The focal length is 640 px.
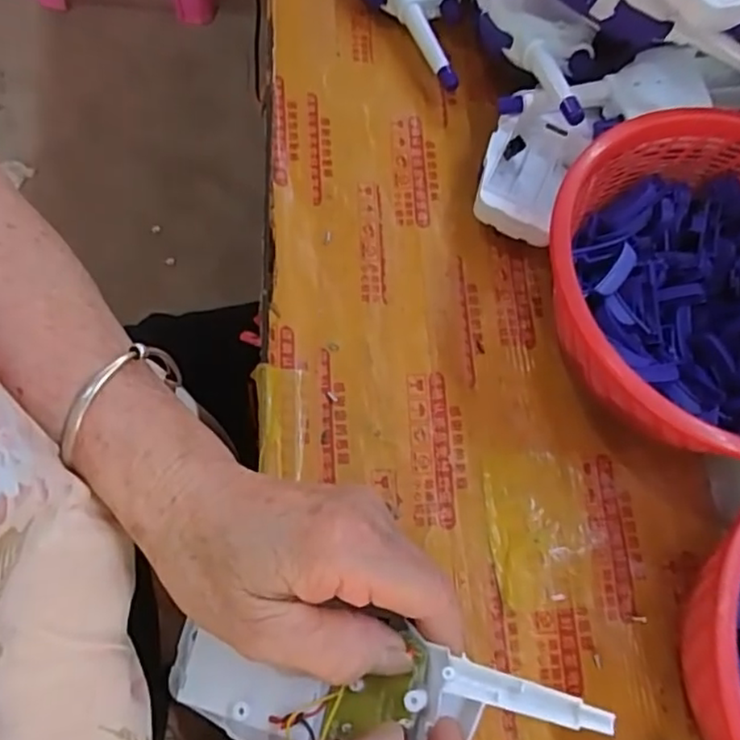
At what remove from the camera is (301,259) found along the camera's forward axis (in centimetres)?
35.5

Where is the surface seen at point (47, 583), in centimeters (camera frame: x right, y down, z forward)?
(-11.2, 7.4, 22.2)

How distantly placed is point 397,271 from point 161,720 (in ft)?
0.81

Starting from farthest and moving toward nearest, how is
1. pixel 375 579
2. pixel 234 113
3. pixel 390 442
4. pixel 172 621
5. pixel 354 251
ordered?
1. pixel 234 113
2. pixel 354 251
3. pixel 390 442
4. pixel 172 621
5. pixel 375 579

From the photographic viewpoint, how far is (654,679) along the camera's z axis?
0.30 metres

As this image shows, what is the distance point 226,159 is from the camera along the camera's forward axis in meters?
1.27

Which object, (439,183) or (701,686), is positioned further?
(439,183)

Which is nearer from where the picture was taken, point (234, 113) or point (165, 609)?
point (165, 609)

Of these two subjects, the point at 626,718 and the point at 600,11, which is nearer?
the point at 626,718

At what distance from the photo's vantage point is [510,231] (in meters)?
0.36

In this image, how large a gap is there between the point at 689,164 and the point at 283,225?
0.23 metres

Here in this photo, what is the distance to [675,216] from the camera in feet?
1.12

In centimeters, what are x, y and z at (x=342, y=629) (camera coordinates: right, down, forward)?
(-1.0, 9.0, 22.3)

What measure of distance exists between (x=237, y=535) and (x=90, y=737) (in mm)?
85

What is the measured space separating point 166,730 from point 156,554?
94mm

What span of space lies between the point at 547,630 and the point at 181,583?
0.17 meters

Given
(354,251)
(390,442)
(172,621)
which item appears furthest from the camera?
(354,251)

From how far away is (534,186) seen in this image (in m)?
0.37

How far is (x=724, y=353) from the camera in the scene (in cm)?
33.4

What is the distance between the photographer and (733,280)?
1.123 ft

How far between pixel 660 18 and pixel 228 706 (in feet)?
1.26

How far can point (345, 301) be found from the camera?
35.2 cm

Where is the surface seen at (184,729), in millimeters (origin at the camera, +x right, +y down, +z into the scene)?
(-81, 157, 281)
